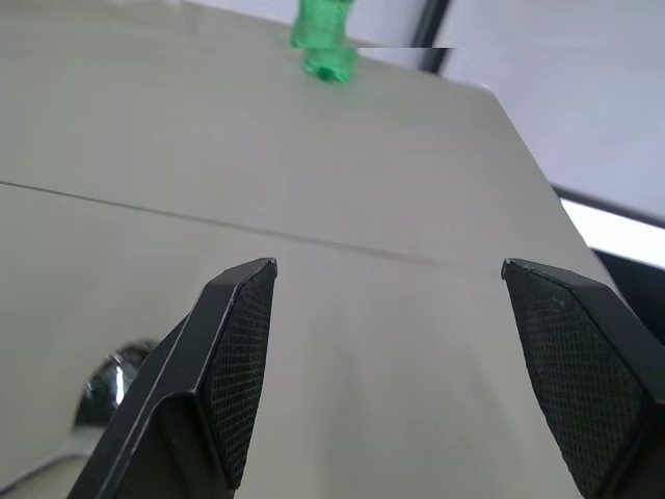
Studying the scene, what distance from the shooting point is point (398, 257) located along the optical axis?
0.28 metres

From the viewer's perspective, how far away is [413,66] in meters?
0.83

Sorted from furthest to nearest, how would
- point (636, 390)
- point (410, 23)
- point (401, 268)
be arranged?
1. point (410, 23)
2. point (401, 268)
3. point (636, 390)

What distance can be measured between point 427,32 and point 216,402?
0.88 metres

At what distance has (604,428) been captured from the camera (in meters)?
0.06

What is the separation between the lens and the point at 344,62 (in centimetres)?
53.6

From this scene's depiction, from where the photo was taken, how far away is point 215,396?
6.1 centimetres

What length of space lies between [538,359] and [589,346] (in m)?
0.02

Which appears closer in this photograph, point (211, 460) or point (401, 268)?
point (211, 460)

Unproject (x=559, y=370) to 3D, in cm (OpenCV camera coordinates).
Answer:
(4.2, 2.2, 7.4)

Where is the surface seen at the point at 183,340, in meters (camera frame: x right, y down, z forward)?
(-0.023, 0.014, 0.064)

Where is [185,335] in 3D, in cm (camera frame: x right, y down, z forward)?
(-2.3, 1.4, 6.5)

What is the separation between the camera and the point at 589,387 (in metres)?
0.07

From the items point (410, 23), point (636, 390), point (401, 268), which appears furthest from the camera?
point (410, 23)

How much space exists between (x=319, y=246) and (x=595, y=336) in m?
0.21

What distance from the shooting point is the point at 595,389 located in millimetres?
64

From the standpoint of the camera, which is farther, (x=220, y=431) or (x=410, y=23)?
(x=410, y=23)

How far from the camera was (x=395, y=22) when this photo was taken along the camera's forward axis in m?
0.79

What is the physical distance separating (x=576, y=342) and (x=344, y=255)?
20.0 centimetres

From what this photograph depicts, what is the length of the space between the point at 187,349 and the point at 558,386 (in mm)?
66

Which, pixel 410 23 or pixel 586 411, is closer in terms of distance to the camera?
pixel 586 411

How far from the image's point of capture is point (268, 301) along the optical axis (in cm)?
9.3

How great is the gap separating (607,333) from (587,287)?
0.50 inches
